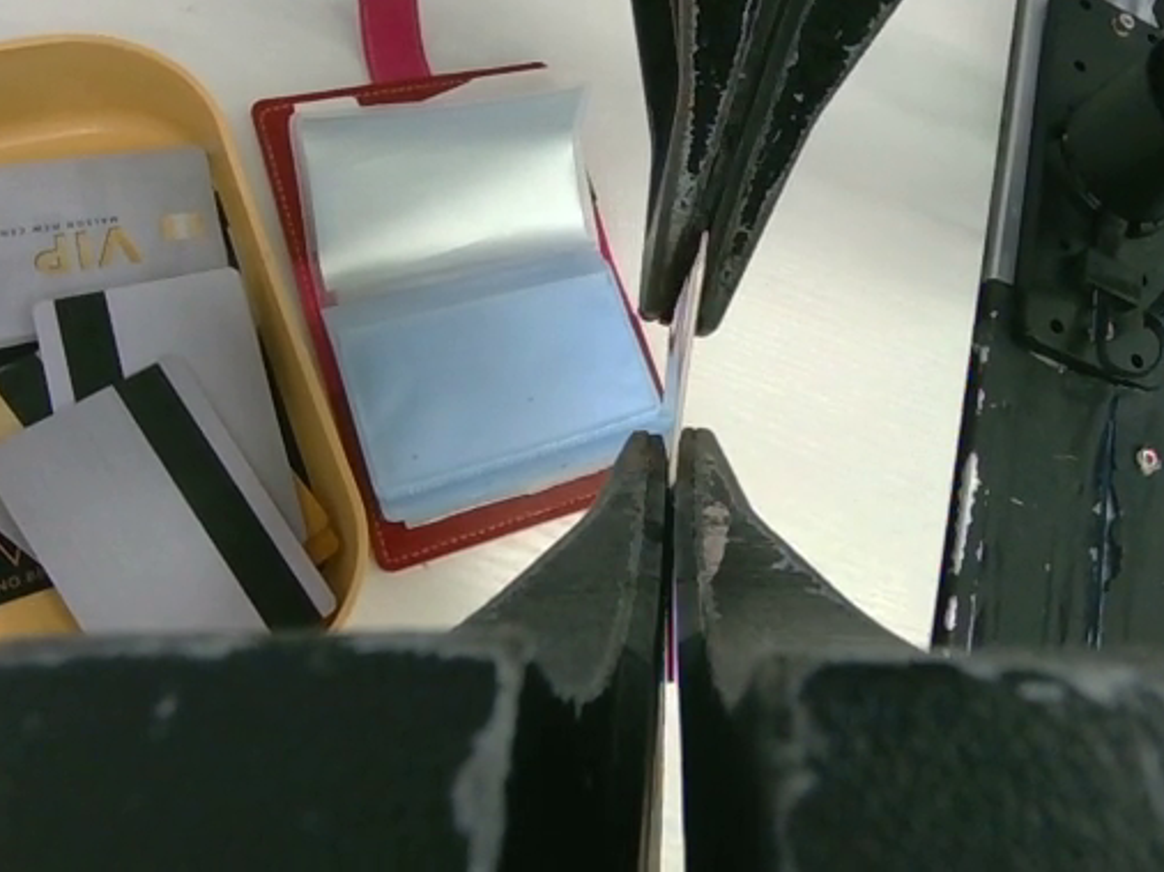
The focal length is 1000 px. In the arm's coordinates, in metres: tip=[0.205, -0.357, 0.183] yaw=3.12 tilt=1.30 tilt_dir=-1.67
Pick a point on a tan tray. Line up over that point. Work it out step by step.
Tan tray: at (49, 95)
Where the gripper would land: (511, 602)
Gap right in the image ≈ -0.148 m
Gap up in the image ≈ 0.134 m
Image right, in the arm's axes = (cos(yaw), sin(yaw)) = (cos(3.12), sin(3.12)) = (-1.000, 0.022)
Image up, in the arm's axes = (-sin(yaw), cos(yaw)) = (-0.022, -1.000)
Move = gap right × image right + gap up × image up = -0.148 × (-1.000, 0.022) + 0.134 × (-0.022, -1.000) = (0.145, -0.137) m
Target = tip + move = (0.205, -0.357) + (0.145, -0.137) = (0.350, -0.494) m
Distance to move = √(0.145² + (-0.137)²) = 0.199 m
Lined up to begin with (within 0.02 m)? 0.199 ≥ 0.02, so no
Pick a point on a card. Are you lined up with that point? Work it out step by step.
Card: at (129, 491)
Where the gripper would land: (511, 602)
Gap right in the image ≈ -0.106 m
Gap up in the image ≈ 0.022 m
Image right, in the arm's axes = (cos(yaw), sin(yaw)) = (cos(3.12), sin(3.12)) = (-1.000, 0.022)
Image up, in the arm's axes = (-sin(yaw), cos(yaw)) = (-0.022, -1.000)
Move = gap right × image right + gap up × image up = -0.106 × (-1.000, 0.022) + 0.022 × (-0.022, -1.000) = (0.106, -0.024) m
Target = tip + move = (0.205, -0.357) + (0.106, -0.024) = (0.311, -0.381) m
Distance to move = √(0.106² + (-0.024)²) = 0.109 m
Lined up (within 0.02 m)? 0.109 ≥ 0.02, so no
